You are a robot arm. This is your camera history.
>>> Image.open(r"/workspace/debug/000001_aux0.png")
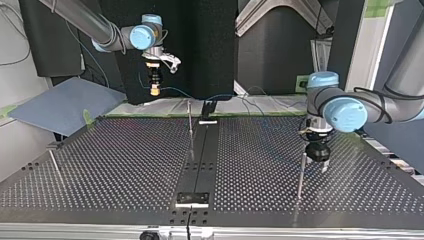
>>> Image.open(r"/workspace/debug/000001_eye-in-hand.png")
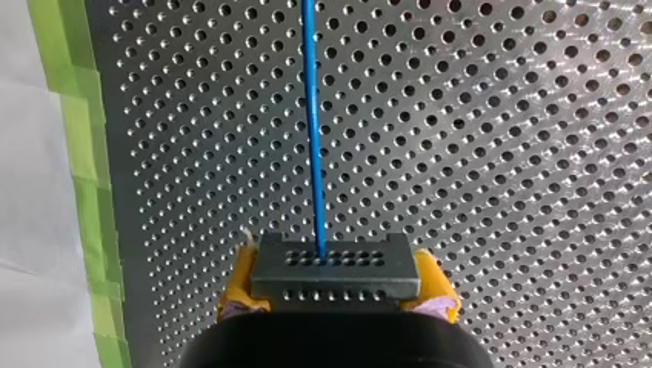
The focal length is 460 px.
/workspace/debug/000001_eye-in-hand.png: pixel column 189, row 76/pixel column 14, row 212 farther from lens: Pixel column 14, row 212
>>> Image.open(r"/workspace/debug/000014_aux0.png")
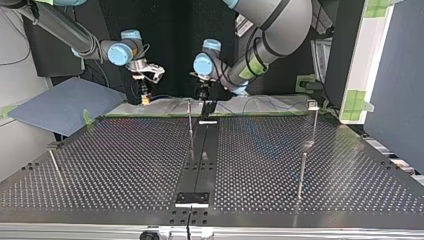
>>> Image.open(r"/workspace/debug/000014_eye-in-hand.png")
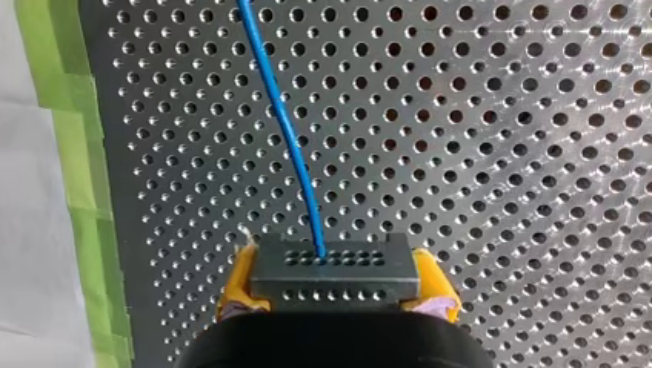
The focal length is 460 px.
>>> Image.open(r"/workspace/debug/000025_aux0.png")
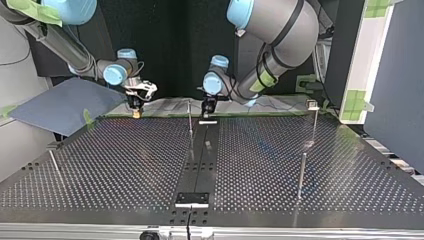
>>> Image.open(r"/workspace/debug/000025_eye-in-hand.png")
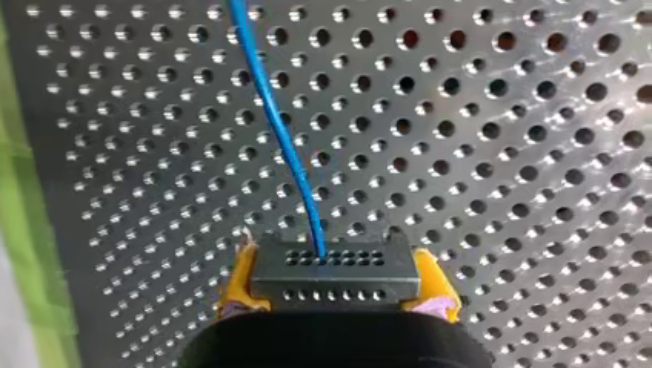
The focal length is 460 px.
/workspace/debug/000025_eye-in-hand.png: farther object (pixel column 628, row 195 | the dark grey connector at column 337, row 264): Pixel column 628, row 195
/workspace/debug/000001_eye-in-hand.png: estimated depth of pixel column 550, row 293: 40 centimetres
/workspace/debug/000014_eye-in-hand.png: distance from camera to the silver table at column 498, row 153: 29 centimetres
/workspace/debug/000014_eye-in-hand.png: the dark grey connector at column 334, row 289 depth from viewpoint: 11 centimetres
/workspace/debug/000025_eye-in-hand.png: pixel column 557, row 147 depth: 21 centimetres
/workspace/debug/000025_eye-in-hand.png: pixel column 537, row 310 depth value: 26 centimetres
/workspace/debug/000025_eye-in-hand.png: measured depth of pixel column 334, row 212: 26 centimetres
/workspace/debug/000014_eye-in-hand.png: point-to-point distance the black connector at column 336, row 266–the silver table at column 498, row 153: 22 centimetres
